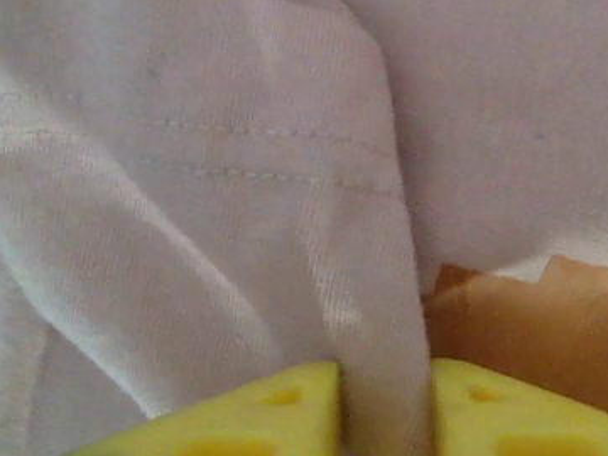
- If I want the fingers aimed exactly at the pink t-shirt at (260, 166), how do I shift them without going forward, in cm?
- The alignment correction needed for the pink t-shirt in the tool frame is 1.8 centimetres left and 2.7 centimetres up.
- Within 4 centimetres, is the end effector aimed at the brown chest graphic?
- yes
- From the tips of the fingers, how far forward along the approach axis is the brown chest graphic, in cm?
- The approach depth from the fingertips to the brown chest graphic is about 0.5 centimetres.
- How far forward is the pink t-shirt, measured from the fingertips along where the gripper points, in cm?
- The forward offset of the pink t-shirt from the gripper's fingertips along the gripper's axis is 1.6 centimetres.
